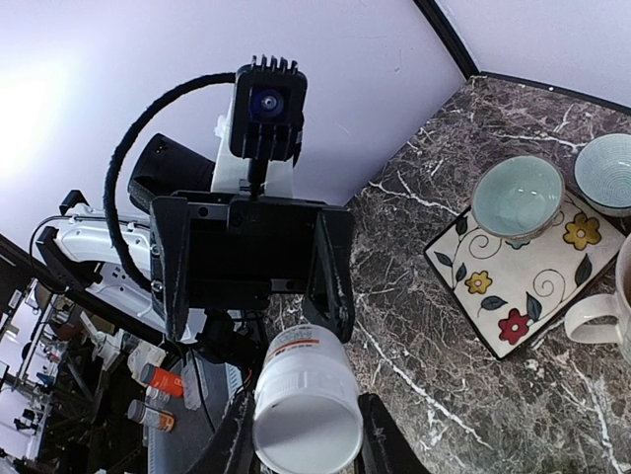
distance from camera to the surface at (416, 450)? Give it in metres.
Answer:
About 0.324 metres
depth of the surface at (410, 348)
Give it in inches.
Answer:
About 16.4 inches
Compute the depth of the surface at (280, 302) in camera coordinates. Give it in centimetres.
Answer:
About 67.7 centimetres
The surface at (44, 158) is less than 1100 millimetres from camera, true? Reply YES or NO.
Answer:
YES
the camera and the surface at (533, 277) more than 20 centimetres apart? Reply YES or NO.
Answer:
YES
